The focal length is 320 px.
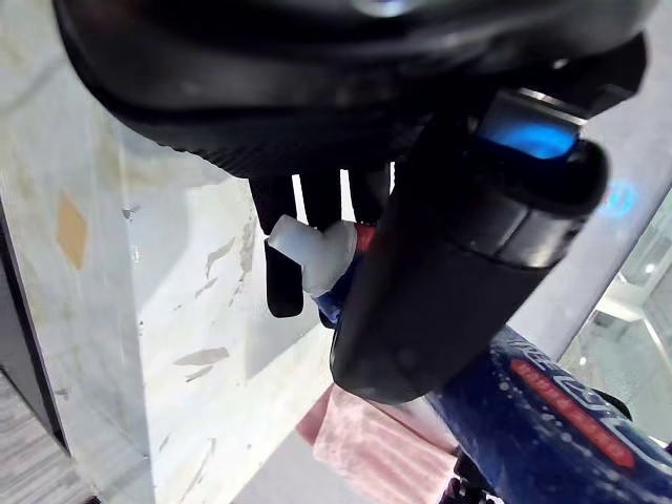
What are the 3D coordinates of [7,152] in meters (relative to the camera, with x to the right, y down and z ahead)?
(-0.195, -0.063, 0.176)

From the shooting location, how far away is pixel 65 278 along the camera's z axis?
0.201 meters

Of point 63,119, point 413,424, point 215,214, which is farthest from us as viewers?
point 413,424

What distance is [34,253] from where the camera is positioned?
8.20 inches

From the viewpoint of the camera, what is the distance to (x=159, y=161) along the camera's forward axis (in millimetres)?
162

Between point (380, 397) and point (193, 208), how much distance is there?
16.6 cm

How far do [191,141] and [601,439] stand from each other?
102 millimetres

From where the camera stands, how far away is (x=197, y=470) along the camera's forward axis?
0.370 m

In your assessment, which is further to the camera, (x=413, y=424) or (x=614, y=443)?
(x=413, y=424)

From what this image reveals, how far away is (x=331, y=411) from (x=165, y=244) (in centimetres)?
67.6

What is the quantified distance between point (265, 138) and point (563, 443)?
8.6 centimetres

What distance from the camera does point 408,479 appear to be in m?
0.699

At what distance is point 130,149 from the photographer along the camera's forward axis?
0.148 m

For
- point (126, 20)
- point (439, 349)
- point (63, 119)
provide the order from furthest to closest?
1. point (63, 119)
2. point (439, 349)
3. point (126, 20)

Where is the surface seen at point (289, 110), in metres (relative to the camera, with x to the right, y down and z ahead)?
(-0.011, -0.027, 0.056)

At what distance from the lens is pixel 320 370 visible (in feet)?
1.842

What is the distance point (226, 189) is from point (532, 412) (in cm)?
20.1

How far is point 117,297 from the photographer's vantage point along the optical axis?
0.615 ft

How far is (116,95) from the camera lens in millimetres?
53

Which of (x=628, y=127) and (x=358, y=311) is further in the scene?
(x=628, y=127)

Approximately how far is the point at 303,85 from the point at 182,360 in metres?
0.268

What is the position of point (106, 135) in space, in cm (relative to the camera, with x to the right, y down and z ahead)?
(-10.9, -5.7, 14.1)

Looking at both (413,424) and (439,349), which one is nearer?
(439,349)
